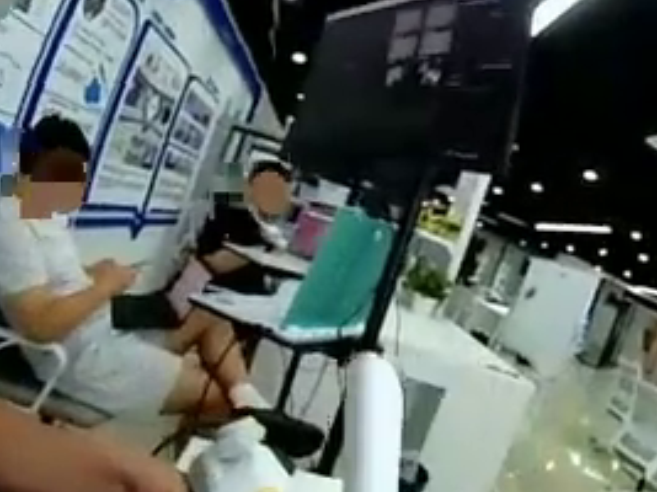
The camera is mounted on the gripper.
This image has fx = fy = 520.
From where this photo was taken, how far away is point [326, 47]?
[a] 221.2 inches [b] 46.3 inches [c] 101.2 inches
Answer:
b
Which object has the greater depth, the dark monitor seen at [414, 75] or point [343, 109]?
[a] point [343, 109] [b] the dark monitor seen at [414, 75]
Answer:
a
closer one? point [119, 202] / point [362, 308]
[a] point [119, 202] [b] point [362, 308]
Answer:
b
